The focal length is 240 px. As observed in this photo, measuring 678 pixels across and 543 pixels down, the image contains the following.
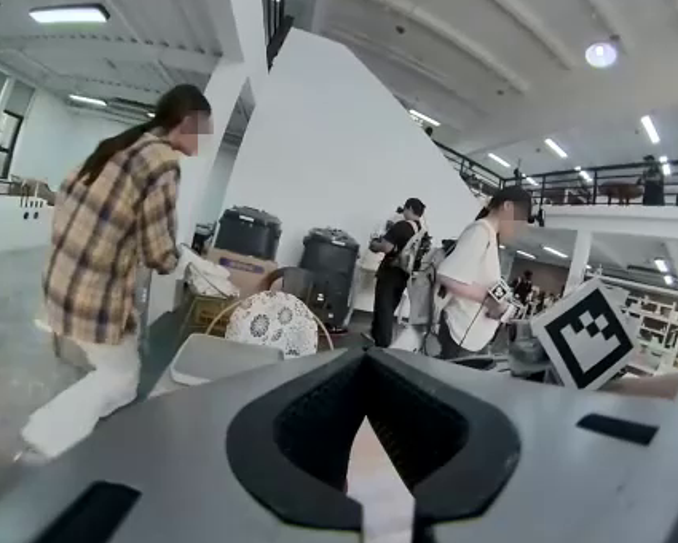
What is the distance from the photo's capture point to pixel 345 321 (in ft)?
8.771

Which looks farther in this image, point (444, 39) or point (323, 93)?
point (444, 39)

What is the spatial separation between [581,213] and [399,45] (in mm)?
5328

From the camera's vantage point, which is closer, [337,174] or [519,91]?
[337,174]

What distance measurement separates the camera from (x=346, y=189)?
276.4 cm

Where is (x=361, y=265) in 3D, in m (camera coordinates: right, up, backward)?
(0.249, 0.060, -2.695)

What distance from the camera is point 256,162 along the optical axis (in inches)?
99.53

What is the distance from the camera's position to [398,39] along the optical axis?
378.8 cm

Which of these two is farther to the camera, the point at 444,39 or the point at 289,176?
the point at 444,39

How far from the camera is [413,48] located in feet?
12.828

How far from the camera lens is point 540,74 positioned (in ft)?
10.588

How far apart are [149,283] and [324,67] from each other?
3119 millimetres

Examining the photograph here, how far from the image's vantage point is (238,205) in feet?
8.469

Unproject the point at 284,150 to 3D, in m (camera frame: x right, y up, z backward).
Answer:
(-0.652, 1.383, -2.556)

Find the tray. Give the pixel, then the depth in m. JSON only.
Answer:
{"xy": [219, 355], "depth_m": 0.692}

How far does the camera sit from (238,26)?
44.24 inches

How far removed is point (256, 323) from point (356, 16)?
20.212 ft

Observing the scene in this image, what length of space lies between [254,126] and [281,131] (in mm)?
331
